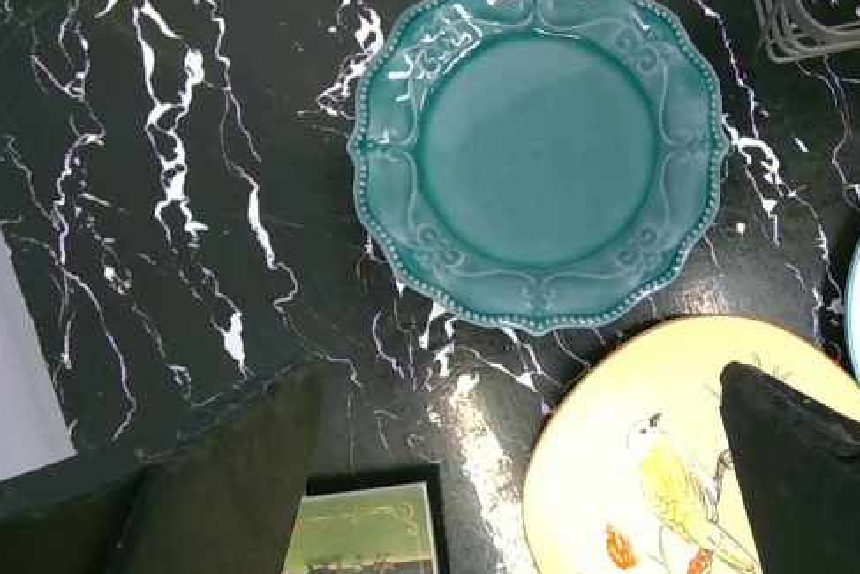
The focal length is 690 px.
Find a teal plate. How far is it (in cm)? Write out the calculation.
Pixel: (539, 145)
Edge pixels: (379, 51), (693, 242)
Size in pixels = √((693 − 379)² + (242 − 51)²) = 368 px
Actual size ≈ 20.2 cm
Distance from the camera = focal length × actual size / size in pixels = 690 × 20.2 / 368 = 37.9 cm
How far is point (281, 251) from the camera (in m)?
0.400
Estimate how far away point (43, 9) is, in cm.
40.9
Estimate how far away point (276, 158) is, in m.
0.402
